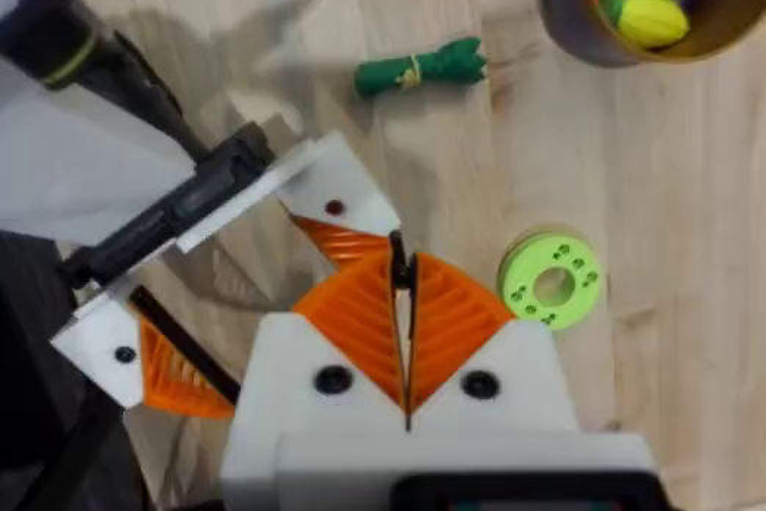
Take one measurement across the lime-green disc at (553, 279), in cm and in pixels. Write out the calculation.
Real size ~ 9.0 cm
Edge pixels: (504, 261), (597, 295)
Size in pixels = sqrt((597 - 504)**2 + (295 - 261)**2) = 99 px
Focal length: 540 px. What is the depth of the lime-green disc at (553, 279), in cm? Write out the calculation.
Depth = focal length * real size / size in pixels = 540 * 9.0 / 99 = 49.1 cm
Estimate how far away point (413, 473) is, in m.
0.10
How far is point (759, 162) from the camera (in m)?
0.48
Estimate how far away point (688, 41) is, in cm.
37.2
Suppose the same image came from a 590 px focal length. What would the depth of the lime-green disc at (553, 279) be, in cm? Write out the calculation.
Depth = focal length * real size / size in pixels = 590 * 9.0 / 99 = 53.6 cm
